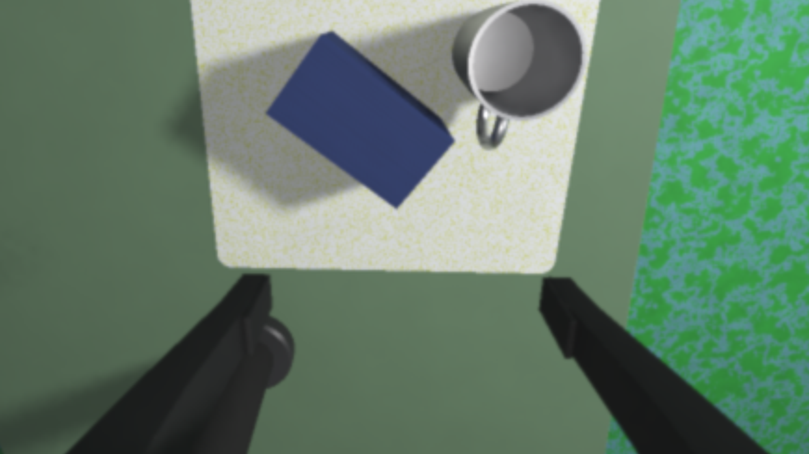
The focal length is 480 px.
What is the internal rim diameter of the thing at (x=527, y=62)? about 7.3 cm
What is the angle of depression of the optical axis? about 65 deg
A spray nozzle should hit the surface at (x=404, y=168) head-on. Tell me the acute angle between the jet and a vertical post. about 0 deg
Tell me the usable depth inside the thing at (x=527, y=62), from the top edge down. about 9.6 cm
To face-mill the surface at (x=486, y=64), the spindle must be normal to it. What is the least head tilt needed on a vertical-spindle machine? about 0 deg
